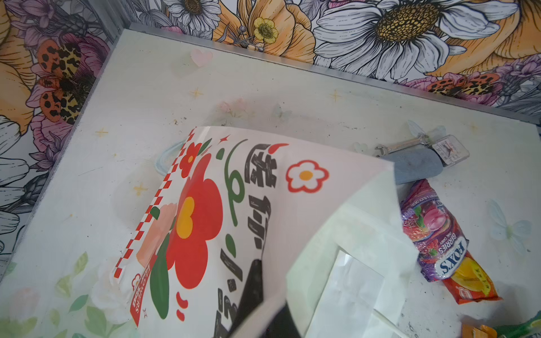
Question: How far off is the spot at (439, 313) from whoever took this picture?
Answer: 35.6 centimetres

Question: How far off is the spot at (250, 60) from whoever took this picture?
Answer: 46.6 centimetres

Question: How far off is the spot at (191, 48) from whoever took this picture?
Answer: 45.6 centimetres

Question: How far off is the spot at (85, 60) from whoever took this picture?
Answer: 41.8 centimetres

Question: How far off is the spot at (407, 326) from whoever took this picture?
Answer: 34.2 centimetres

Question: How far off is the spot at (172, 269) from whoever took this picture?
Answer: 14.3 centimetres

